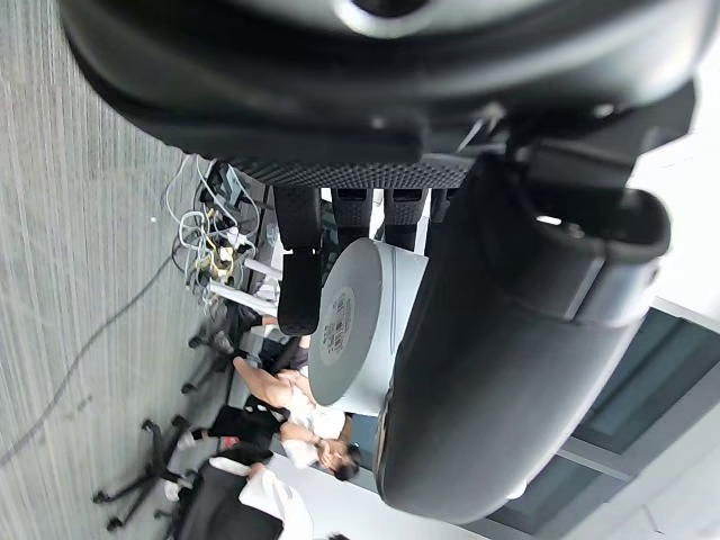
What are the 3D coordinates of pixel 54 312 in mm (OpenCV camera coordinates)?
(-893, 74, 918)

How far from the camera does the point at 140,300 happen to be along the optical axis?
49.15 inches

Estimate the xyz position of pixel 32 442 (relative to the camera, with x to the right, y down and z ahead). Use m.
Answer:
(-1.055, 0.482, 0.994)

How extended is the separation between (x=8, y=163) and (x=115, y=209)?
321 millimetres

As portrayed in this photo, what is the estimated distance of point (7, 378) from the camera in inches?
33.21

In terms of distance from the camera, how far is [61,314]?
0.94m

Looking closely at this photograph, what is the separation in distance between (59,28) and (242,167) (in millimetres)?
999

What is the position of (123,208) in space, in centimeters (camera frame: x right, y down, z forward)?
(-77.3, -23.6, 102.0)

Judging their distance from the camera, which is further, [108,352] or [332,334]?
[108,352]

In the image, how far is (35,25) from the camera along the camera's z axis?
0.61 m

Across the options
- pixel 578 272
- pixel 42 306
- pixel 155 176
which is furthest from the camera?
pixel 155 176

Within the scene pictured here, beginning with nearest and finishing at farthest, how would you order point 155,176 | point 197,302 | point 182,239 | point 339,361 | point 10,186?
point 339,361 → point 10,186 → point 155,176 → point 182,239 → point 197,302

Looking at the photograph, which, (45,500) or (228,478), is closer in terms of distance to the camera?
(45,500)

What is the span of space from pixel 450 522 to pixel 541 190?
68 mm

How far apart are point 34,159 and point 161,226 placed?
19.49 inches

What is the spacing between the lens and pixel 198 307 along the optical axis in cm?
169.3

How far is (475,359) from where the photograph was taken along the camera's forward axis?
4.8 centimetres

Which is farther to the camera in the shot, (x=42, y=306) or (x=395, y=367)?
(x=42, y=306)

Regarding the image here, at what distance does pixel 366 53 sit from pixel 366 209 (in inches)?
3.41

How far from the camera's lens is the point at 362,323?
0.10 m

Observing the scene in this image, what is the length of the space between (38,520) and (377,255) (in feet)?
5.79

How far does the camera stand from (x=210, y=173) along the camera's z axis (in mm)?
1373

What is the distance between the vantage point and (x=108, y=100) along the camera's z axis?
5.0cm
